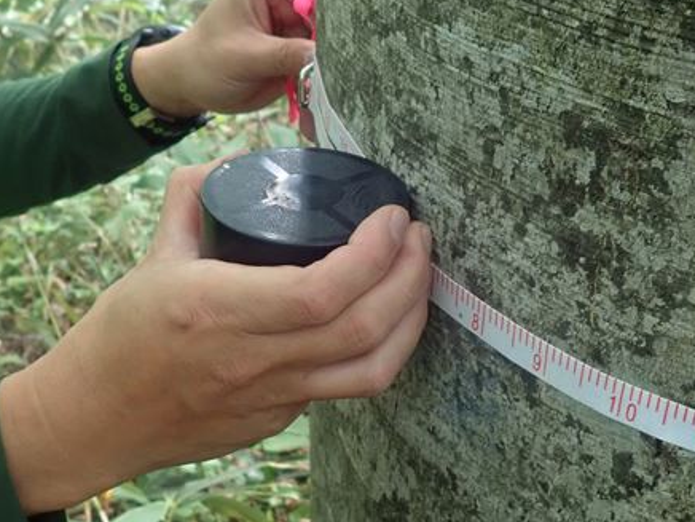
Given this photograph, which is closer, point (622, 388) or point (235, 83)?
point (622, 388)

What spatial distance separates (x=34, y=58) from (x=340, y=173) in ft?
11.5

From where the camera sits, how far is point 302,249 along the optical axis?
81cm

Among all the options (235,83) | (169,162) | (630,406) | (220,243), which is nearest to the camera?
(630,406)

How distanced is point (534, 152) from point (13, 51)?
359 centimetres

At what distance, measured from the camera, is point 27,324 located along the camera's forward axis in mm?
3442

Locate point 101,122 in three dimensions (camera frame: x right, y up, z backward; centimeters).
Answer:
(-38, 22, -174)

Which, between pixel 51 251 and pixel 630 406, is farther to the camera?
pixel 51 251

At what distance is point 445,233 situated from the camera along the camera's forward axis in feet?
2.70

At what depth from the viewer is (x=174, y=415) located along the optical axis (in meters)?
0.88

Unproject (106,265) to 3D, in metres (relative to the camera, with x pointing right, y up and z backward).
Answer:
(-0.77, -0.01, -3.54)

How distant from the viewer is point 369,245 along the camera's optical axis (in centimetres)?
77

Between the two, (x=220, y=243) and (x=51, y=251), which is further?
(x=51, y=251)

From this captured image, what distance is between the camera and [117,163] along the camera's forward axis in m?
1.78

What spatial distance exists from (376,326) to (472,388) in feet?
0.32

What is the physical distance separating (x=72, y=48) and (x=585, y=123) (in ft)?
12.6

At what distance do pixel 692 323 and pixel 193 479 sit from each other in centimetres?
218

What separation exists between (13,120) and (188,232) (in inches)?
38.8

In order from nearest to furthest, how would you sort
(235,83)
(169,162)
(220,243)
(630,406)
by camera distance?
(630,406), (220,243), (235,83), (169,162)

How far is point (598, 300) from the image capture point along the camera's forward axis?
71 centimetres

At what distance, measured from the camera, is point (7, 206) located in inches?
72.7

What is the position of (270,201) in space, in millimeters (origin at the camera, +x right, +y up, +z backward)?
(-61, 47, -876)

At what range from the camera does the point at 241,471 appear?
2.39 m
